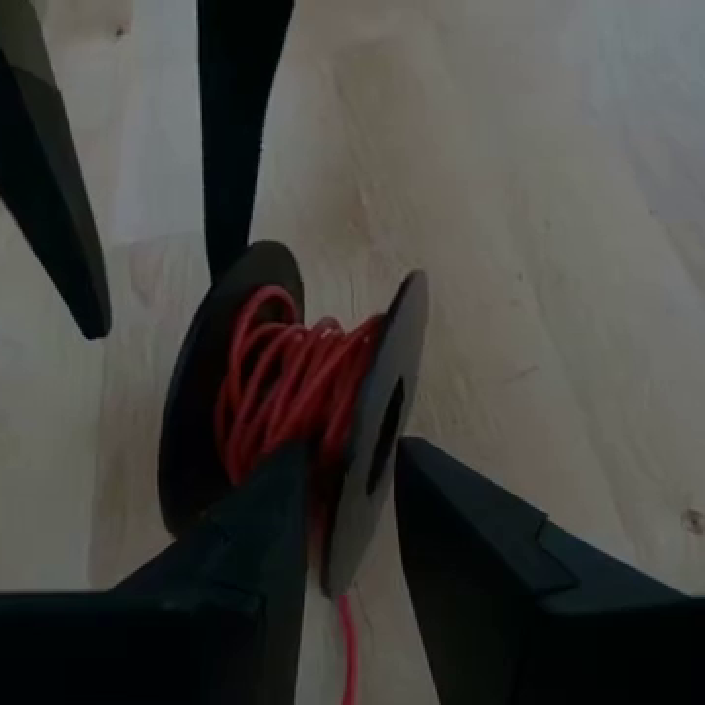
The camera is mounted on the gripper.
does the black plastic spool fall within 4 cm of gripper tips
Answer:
Yes
